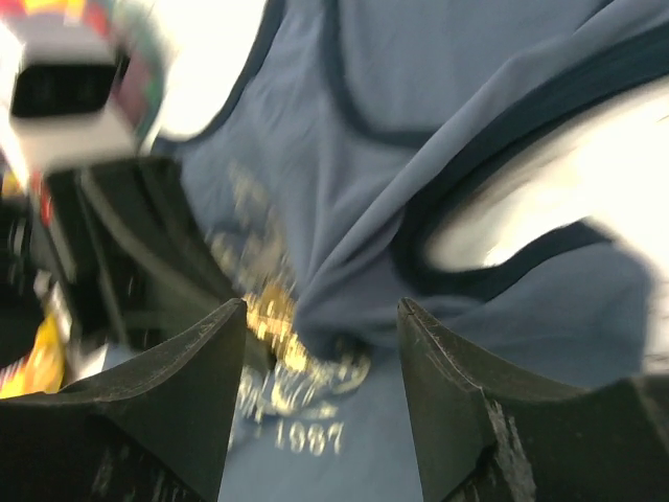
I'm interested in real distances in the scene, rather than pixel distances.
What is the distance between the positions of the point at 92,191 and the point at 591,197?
22.0 cm

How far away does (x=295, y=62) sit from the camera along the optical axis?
1.017ft

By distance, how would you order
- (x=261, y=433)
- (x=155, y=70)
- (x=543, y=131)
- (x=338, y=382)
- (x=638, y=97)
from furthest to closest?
1. (x=155, y=70)
2. (x=261, y=433)
3. (x=338, y=382)
4. (x=543, y=131)
5. (x=638, y=97)

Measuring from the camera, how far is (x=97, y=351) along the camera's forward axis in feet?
0.665

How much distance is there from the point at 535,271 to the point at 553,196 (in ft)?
0.119

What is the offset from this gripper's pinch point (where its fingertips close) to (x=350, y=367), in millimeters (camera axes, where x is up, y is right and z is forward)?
(-51, 14, 105)

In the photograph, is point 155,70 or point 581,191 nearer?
point 581,191

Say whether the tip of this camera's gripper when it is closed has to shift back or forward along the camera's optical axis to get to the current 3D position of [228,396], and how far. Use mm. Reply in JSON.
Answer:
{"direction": "back", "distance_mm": 28}

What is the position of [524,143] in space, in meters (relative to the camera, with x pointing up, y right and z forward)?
(0.054, 0.092, 0.201)

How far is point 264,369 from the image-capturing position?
19.2cm

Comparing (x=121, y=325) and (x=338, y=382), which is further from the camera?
(x=338, y=382)

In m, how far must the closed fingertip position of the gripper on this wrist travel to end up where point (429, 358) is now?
0.060

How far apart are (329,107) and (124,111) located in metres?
0.268

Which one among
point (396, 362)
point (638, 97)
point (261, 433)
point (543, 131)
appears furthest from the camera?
point (261, 433)

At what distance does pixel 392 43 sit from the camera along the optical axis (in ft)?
0.839

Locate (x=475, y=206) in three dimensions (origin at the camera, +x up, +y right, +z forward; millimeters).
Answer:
(24, 72, 214)

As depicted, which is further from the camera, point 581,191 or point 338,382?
point 338,382

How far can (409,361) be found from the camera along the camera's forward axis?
124 mm

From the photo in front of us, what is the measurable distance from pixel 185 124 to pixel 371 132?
9.17 inches

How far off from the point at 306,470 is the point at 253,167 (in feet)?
0.738

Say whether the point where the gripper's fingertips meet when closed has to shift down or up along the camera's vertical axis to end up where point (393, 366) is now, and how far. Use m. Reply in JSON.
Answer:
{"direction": "down", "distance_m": 0.045}

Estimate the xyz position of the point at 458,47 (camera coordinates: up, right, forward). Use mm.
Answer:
(115, 67, 227)

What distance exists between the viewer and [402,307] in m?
0.135

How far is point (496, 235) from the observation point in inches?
8.14

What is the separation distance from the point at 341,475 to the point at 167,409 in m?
0.207

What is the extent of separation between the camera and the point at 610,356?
16.9cm

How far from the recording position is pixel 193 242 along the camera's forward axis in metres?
0.203
